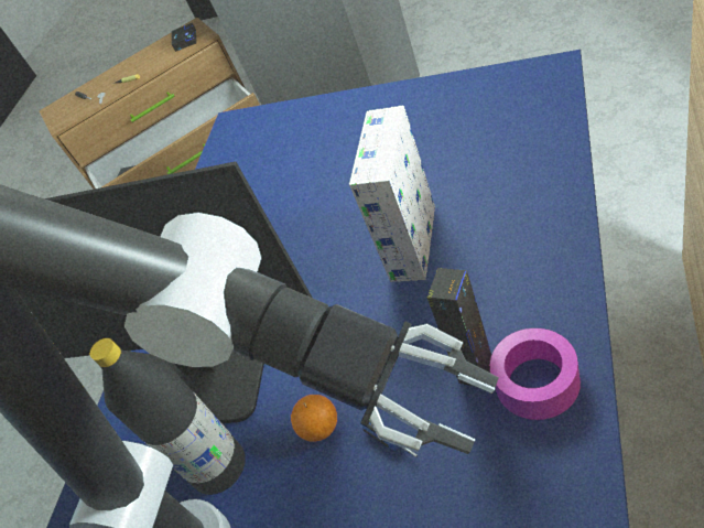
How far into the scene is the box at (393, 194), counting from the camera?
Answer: 102 cm
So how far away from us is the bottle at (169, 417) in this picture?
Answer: 88 cm
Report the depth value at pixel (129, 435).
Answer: 113 cm
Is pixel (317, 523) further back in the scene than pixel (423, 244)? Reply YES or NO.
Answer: NO
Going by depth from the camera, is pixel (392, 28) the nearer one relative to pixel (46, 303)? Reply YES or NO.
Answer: NO
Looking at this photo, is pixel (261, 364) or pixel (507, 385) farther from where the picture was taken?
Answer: pixel (261, 364)
